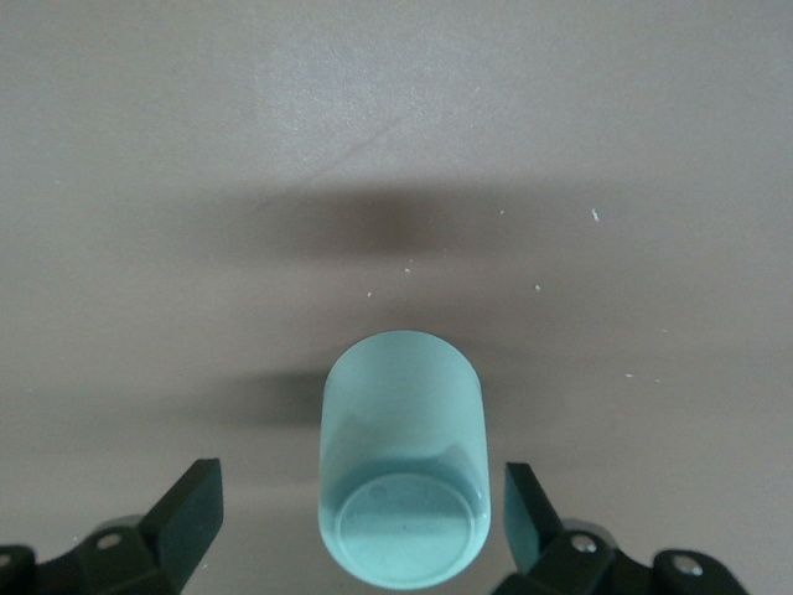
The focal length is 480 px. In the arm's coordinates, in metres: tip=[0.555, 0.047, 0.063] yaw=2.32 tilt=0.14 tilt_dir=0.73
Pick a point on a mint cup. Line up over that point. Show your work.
Mint cup: at (403, 460)
Going straight down, the gripper lands at: (367, 474)
Error right in the picture: about 0.012 m
Error up in the picture: about 0.013 m
Picture right, in the arm's axes = (cos(yaw), sin(yaw)) = (cos(2.32), sin(2.32)) = (-0.681, 0.732)
Picture up, in the arm's axes = (-sin(yaw), cos(yaw)) = (-0.732, -0.681)
Move = error right * picture right + error up * picture up = 0.012 * (-0.681, 0.732) + 0.013 * (-0.732, -0.681) = (-0.018, 0.000) m
Goal = tip + move = (0.555, 0.047) + (-0.018, 0.000) = (0.537, 0.047) m
Distance to move = sqrt((-0.018)^2 + 0.000^2) = 0.018 m
Already lined up (within 0.02 m)? 0.018 < 0.02, so yes
